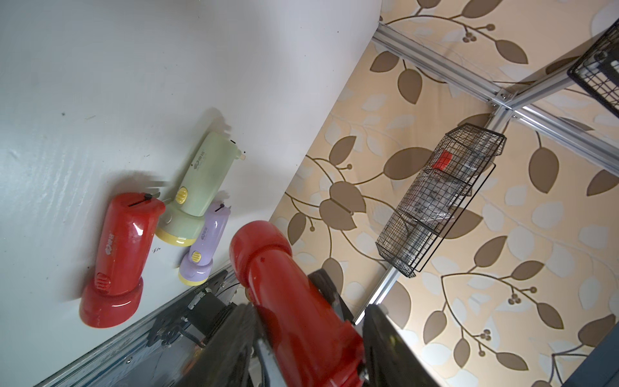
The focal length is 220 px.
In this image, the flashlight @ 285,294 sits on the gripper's left.
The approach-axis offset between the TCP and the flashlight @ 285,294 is 2.2 cm.
